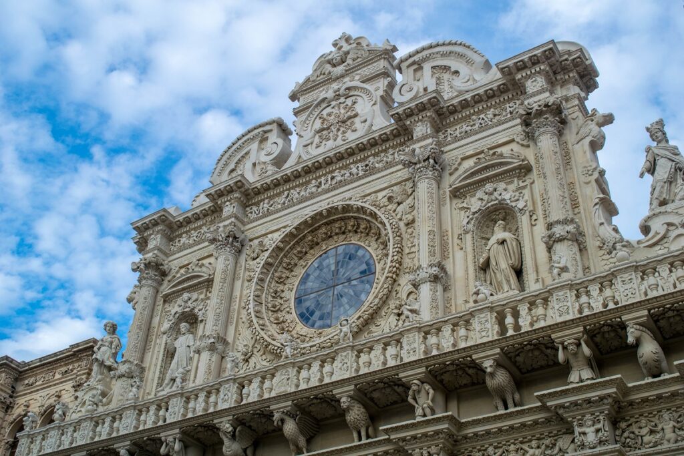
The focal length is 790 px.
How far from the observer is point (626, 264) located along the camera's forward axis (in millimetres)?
10648

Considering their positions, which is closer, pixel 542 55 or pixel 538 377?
pixel 538 377

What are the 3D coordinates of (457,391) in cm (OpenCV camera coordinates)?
(173, 245, 1184)

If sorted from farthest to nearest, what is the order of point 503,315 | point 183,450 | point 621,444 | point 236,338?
1. point 236,338
2. point 183,450
3. point 503,315
4. point 621,444

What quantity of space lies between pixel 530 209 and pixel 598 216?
1.35 metres

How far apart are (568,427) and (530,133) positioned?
6375 mm

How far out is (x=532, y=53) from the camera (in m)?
15.5

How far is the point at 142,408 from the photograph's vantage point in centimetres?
1466

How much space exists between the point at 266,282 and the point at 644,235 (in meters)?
8.22

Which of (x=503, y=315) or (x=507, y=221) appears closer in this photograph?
(x=503, y=315)

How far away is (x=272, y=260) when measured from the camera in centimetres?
1755

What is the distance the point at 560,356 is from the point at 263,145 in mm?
12025

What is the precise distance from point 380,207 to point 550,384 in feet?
20.5

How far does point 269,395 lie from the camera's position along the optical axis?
13.0m

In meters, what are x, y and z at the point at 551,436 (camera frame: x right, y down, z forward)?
(2.74, 2.73, 10.34)

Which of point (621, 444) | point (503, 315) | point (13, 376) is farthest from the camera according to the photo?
point (13, 376)

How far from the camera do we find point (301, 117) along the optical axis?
20.2 metres

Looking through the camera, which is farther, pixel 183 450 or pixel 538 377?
pixel 183 450

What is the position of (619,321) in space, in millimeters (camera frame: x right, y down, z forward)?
(3605, 1215, 10258)

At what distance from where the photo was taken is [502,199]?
47.8ft

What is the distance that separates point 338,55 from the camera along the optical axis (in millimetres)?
20594

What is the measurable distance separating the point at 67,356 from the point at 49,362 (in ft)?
2.47

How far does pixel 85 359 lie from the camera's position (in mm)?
22156
